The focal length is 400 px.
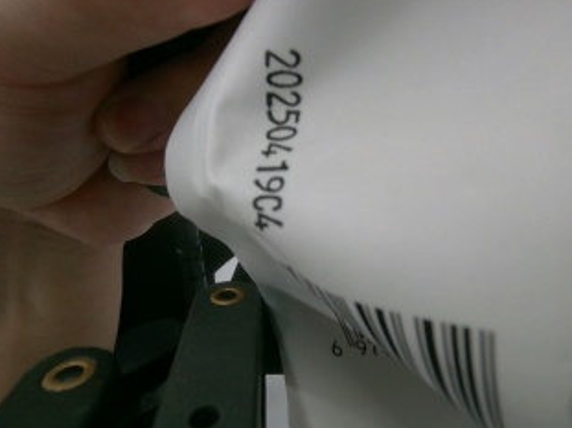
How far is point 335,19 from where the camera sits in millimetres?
64

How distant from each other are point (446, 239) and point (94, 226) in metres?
0.102

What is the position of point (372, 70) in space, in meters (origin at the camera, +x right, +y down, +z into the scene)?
(0.014, -0.023, 0.064)

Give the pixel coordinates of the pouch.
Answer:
[484, 175]

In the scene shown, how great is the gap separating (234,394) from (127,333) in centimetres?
32.1

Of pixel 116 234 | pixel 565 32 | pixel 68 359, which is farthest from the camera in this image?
pixel 116 234

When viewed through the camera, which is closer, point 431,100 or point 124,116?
point 431,100

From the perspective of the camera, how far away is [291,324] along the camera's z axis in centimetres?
9.0

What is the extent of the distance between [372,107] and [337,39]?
0.042 ft

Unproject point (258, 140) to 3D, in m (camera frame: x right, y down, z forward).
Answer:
(-0.005, -0.013, 0.070)

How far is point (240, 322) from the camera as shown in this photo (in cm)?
8.5

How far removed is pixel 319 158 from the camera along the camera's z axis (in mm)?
66

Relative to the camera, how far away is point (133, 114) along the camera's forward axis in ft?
0.314

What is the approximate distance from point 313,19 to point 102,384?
0.071 meters

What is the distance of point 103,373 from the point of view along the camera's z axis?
0.240 ft

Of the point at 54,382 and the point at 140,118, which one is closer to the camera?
the point at 54,382

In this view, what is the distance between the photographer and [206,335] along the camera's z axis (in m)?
0.081

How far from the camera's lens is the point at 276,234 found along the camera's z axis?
0.067m
